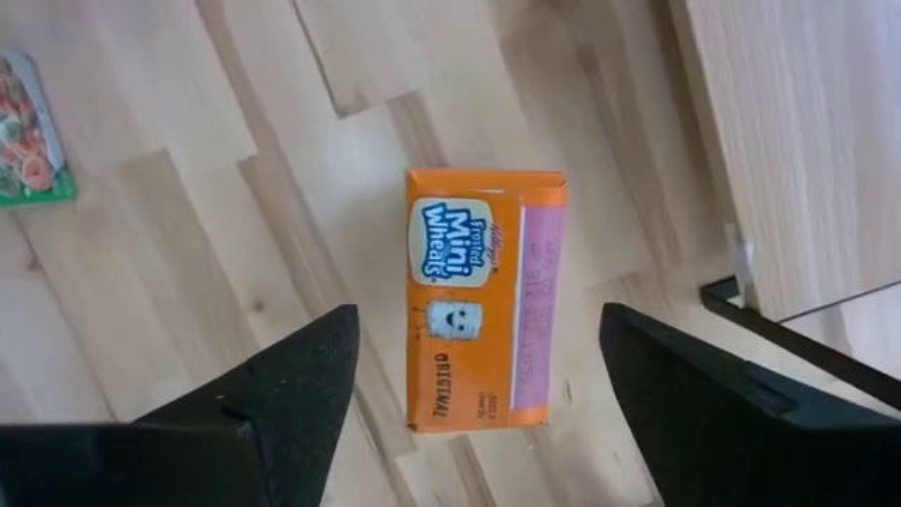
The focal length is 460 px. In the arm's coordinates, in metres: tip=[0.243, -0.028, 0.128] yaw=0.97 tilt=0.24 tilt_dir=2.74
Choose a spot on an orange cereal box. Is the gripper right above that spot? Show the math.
Orange cereal box: at (486, 302)
Spot straight below the gripper: (492, 318)
Offset right in the picture ≈ -0.001 m
Offset up in the picture ≈ 0.004 m
Picture right, in the arm's axes = (cos(yaw), sin(yaw)) = (cos(0.97), sin(0.97)) = (0.565, 0.825)
Picture up, in the arm's axes = (-sin(yaw), cos(yaw)) = (-0.825, 0.565)
Move = offset right × picture right + offset up × picture up = -0.001 × (0.565, 0.825) + 0.004 × (-0.825, 0.565) = (-0.004, 0.001) m
Goal = tip + move = (0.243, -0.028) + (-0.004, 0.001) = (0.239, -0.027) m
Length of the move = √((-0.004)² + 0.001²) = 0.004 m
Lined up (within 0.02 m)? 0.004 < 0.02, so yes
